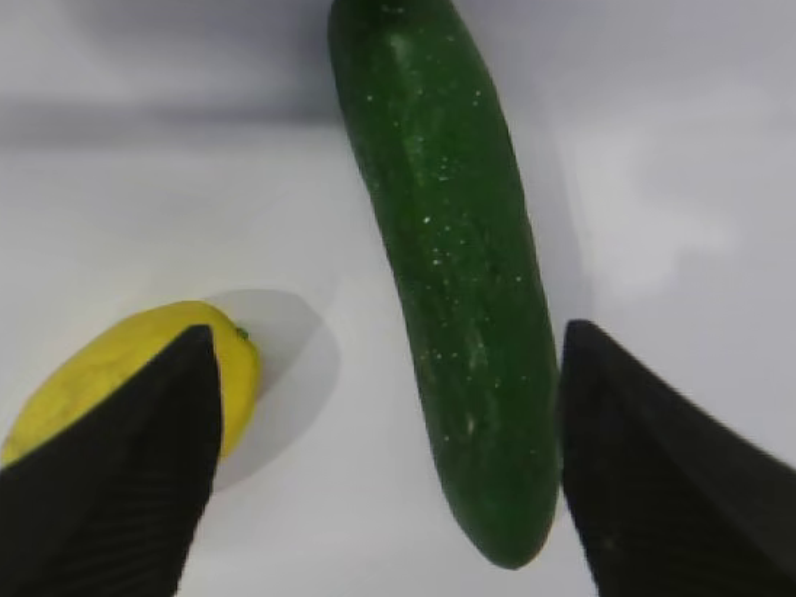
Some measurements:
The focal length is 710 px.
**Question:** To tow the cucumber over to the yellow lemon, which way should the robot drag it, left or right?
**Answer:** left

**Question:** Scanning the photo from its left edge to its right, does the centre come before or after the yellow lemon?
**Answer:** after

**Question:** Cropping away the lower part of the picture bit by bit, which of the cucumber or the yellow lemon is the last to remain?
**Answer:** the cucumber

